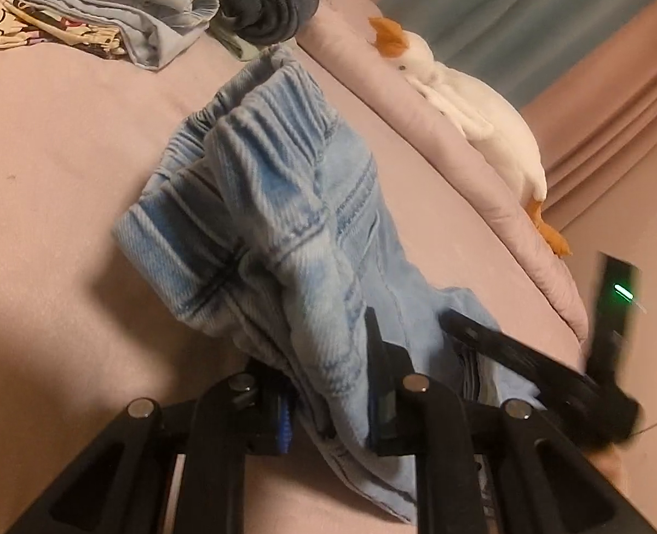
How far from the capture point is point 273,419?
0.248 feet

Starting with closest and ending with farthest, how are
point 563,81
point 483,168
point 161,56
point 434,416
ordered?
point 434,416, point 161,56, point 483,168, point 563,81

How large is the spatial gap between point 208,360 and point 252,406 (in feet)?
0.20

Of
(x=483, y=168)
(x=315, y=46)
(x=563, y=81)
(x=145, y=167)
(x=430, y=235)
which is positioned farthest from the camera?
(x=563, y=81)

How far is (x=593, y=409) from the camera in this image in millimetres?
113

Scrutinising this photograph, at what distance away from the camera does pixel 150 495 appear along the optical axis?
53 mm

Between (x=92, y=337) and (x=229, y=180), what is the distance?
84mm

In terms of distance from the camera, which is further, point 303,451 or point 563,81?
point 563,81

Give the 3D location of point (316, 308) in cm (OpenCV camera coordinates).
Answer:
(-0.3, 0.9, 7.8)

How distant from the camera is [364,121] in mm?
472

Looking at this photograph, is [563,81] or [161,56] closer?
[161,56]

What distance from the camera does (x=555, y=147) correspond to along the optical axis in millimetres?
1267

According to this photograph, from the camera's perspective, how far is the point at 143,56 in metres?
0.19

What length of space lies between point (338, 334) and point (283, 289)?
17mm

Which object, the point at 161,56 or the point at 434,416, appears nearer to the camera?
the point at 434,416

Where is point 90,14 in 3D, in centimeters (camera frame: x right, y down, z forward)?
(-17.1, -17.1, 14.1)

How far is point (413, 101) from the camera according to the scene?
540mm

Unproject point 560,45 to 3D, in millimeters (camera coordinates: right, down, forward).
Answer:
(982, -903, 935)

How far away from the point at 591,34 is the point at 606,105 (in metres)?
0.36

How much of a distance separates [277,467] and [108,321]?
90 mm

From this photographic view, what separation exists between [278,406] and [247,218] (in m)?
0.05

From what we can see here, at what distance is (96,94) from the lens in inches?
5.93

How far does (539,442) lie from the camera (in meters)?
0.06
